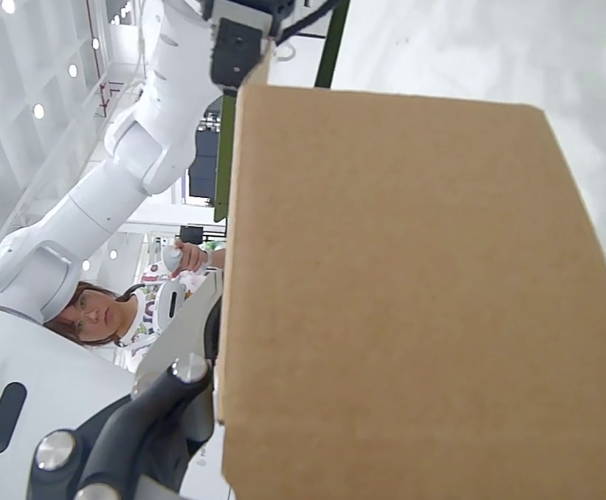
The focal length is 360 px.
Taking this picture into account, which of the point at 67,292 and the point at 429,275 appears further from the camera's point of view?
the point at 67,292

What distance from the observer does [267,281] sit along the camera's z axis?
0.064 metres

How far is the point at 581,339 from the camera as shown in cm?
7.5

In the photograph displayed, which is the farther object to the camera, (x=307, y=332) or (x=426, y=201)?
(x=426, y=201)

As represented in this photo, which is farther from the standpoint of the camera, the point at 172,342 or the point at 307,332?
the point at 172,342

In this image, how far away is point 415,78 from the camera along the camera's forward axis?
0.371 metres

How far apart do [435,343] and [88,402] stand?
424 millimetres

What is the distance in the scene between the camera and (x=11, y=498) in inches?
10.20

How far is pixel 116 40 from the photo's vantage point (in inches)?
238.53

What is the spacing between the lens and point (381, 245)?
0.239ft

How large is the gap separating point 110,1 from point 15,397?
7872mm

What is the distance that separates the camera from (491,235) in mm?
82

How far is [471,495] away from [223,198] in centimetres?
110.1

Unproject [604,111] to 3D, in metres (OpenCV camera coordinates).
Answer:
(0.152, -0.070, 0.192)

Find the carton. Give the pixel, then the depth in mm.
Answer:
[431,374], 62 mm

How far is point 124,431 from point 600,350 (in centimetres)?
9.5

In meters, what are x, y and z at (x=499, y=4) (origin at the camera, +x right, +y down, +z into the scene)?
(0.136, -0.171, 0.260)

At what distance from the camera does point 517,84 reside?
24.7cm
